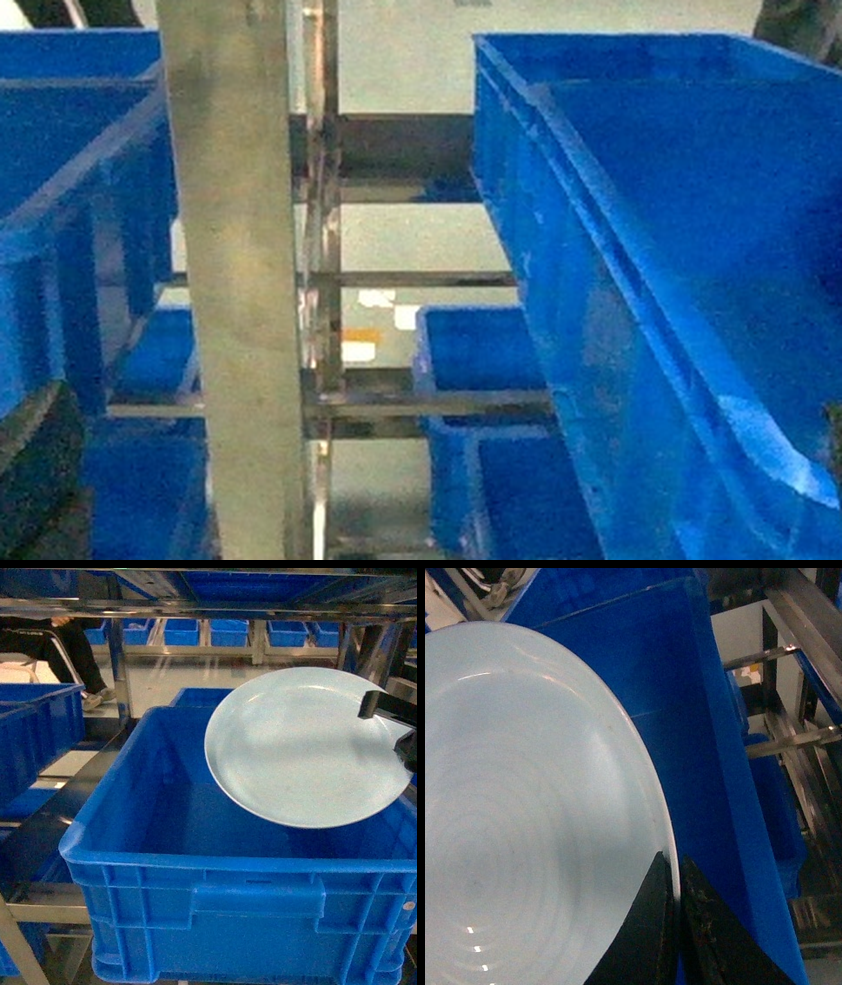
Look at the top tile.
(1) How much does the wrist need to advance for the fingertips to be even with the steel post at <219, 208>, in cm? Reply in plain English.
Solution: The steel post at <219, 208> lies ahead of the gripper tips, along the gripper axis, by 18.0 centimeters.
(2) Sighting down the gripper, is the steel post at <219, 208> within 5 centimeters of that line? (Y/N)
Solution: N.
